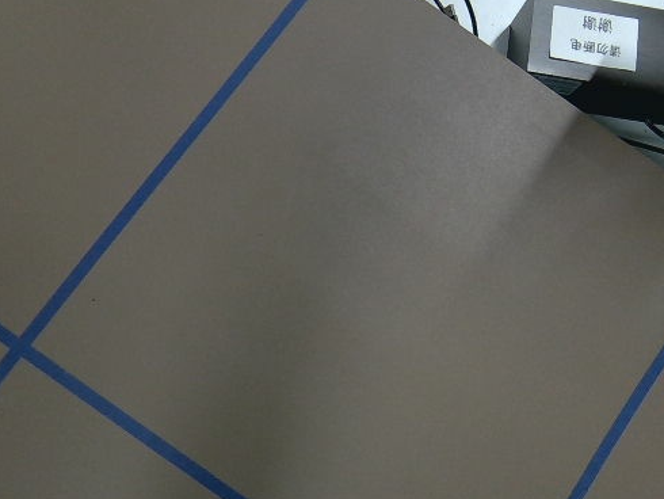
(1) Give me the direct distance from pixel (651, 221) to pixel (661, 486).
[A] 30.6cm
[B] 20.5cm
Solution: [B] 20.5cm
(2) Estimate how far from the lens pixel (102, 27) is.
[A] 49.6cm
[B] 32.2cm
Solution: [A] 49.6cm
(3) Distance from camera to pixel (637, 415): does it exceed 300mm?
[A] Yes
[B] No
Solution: [A] Yes
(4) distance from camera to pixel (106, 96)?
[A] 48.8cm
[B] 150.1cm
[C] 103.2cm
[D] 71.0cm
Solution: [A] 48.8cm
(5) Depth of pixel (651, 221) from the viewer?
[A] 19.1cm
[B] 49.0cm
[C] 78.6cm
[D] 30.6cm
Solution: [B] 49.0cm
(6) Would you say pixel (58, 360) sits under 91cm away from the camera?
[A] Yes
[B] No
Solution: [A] Yes
